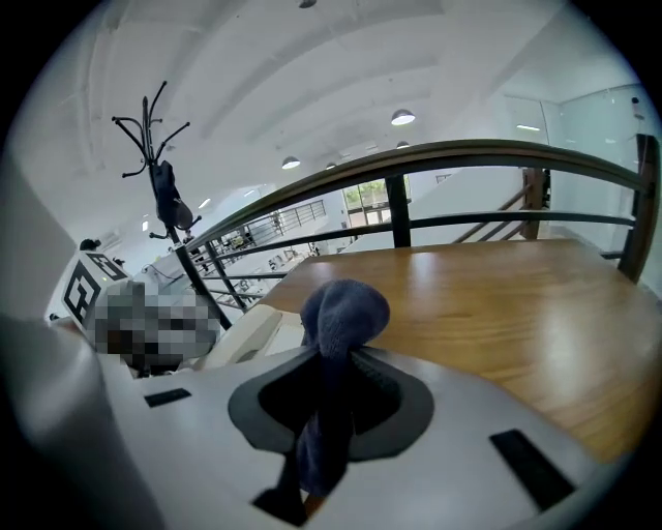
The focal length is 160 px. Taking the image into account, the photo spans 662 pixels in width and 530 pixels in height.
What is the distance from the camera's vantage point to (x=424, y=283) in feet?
1.000

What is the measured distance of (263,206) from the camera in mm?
670

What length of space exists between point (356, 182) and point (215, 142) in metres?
5.743

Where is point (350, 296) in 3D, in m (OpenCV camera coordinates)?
(0.012, 0.022, 0.109)

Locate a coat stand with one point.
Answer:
[161, 176]

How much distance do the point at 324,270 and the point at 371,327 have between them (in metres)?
0.386

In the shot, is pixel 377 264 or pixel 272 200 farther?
pixel 272 200

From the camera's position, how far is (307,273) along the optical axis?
50.5cm

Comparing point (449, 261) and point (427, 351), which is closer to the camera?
point (427, 351)

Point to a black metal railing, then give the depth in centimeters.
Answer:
[398,211], 48.5 centimeters

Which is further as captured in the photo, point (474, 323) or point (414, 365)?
point (474, 323)

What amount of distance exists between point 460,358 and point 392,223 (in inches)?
17.74

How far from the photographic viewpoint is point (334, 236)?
655 mm

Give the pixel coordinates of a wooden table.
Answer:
(498, 301)

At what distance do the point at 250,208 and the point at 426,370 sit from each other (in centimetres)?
87.0

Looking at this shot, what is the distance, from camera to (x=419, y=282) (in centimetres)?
31.2

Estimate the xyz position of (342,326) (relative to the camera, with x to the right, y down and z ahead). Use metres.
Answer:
(0.006, 0.040, 0.100)

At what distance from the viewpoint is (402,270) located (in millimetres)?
367

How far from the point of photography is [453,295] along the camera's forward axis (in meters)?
0.249

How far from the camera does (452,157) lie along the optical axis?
13.26 inches
